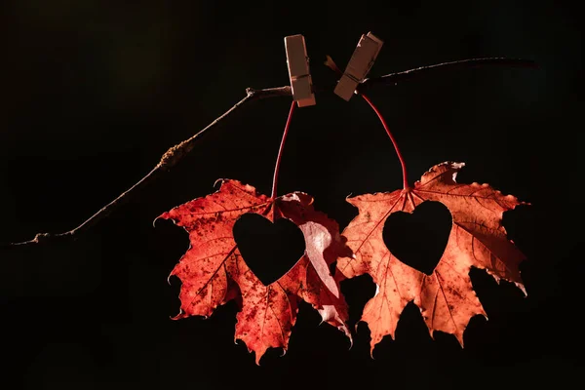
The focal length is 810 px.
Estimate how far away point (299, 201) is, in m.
0.40
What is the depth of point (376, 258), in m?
0.43
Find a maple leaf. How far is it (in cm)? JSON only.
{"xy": [235, 277], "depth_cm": 42.9}
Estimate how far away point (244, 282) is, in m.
0.43
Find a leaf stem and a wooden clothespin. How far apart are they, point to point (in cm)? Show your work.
Leaf stem: pixel (281, 151), depth ≈ 41.1 cm
Wooden clothespin: pixel (299, 70), depth ≈ 38.2 cm
Offset across the image ≈ 3.8 cm
Depth offset = 41.1 − 38.2 = 2.9 cm
Distance = √(offset across the image² + depth offset²) = √(3.8² + 2.9²) = 4.8 cm
